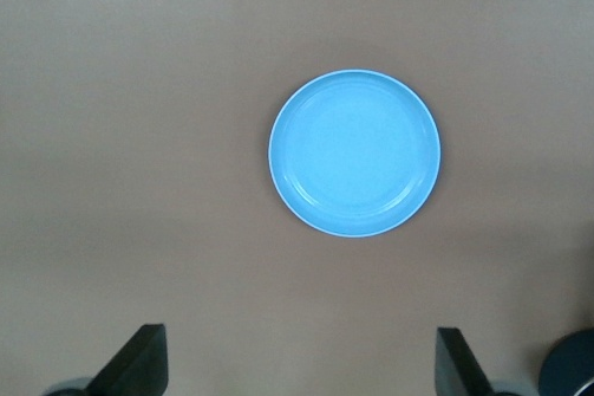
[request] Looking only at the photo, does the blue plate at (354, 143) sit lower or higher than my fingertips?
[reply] Higher.
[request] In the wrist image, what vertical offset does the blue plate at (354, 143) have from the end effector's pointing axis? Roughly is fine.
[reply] 2 inches up.
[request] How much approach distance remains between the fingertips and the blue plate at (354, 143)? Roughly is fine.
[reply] Roughly 15 inches.
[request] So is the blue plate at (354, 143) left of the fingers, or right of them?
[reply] Right.
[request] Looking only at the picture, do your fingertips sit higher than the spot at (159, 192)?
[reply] No.
